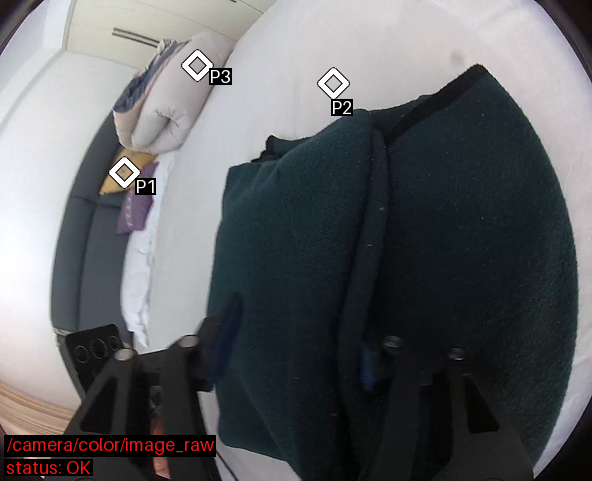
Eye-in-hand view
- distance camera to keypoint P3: 31.4 inches
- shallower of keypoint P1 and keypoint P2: Keypoint P2
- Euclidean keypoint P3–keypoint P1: 30.1 inches
